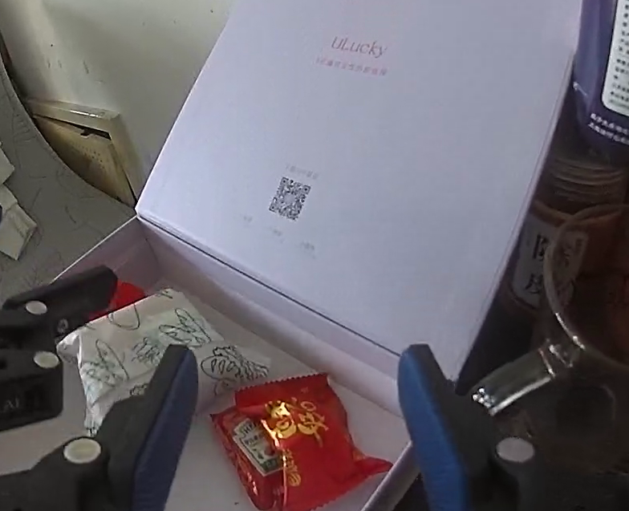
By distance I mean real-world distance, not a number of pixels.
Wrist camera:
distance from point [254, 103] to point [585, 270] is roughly 19.9cm
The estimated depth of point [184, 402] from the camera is 10.5cm.
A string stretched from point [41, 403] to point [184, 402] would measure 4.6cm.
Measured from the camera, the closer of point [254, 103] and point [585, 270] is point [585, 270].
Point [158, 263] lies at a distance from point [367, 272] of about 16.9cm.
